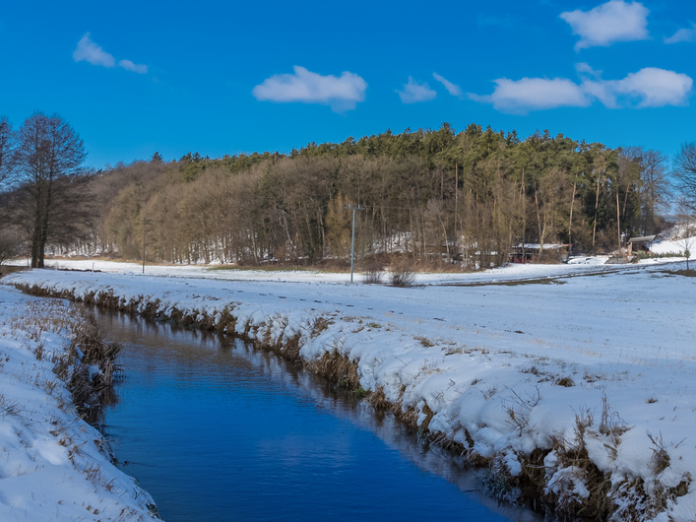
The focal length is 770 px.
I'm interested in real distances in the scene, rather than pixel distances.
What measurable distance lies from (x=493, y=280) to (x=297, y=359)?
146 ft

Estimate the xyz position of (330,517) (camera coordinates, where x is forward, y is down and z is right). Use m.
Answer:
(10.16, 3.28, -0.21)

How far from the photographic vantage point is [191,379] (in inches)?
766

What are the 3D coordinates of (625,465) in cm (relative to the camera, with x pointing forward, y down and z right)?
(972, 255, 350)

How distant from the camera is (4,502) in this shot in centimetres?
624

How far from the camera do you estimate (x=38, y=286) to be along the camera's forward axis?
45.3 meters

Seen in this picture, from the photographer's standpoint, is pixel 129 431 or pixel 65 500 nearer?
pixel 65 500

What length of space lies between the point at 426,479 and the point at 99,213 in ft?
198

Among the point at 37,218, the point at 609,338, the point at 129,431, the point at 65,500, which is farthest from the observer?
the point at 37,218

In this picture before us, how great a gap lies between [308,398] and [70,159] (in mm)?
45127

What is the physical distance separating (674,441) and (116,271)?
67.2m

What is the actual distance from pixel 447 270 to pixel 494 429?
2596 inches

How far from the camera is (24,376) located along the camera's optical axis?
1265 centimetres

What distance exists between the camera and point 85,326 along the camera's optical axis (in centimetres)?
2144

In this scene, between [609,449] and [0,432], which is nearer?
[0,432]

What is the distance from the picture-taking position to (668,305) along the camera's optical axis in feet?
137

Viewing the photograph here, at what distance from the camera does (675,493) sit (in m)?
9.10

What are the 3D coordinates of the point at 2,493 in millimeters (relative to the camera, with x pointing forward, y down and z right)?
(6455, 1860, -2769)

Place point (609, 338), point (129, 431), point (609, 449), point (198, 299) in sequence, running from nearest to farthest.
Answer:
point (609, 449)
point (129, 431)
point (609, 338)
point (198, 299)

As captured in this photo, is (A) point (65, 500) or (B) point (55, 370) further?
(B) point (55, 370)

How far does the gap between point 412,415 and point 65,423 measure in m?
6.93

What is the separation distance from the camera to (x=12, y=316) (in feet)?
69.0

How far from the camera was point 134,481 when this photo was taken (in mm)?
10375
